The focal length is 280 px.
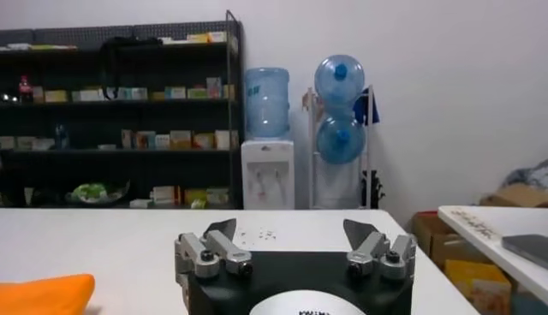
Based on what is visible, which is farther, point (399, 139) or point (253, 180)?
point (399, 139)

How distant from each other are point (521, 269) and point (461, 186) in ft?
5.98

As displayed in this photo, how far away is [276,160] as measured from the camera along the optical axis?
1565 millimetres

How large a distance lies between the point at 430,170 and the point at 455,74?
64.5cm

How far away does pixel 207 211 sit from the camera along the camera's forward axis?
2.390 feet

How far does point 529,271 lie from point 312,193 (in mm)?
1409

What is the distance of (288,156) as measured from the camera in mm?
1563

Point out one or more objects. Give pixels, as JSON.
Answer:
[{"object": "shirt", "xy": [43, 293]}]

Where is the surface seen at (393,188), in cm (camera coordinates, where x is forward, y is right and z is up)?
(193.9, 80.6, -20.8)

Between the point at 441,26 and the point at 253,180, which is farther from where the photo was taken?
the point at 441,26

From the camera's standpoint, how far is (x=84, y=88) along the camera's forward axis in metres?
1.91

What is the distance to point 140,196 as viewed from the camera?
6.616ft

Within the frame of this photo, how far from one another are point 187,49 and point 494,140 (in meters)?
2.08

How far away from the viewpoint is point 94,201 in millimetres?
1767

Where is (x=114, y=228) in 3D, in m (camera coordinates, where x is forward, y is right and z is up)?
(0.629, -0.368, -0.159)

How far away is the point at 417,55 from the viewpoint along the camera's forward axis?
1.80m

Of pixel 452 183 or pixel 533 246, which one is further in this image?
pixel 452 183

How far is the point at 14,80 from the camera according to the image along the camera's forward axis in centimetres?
193.3
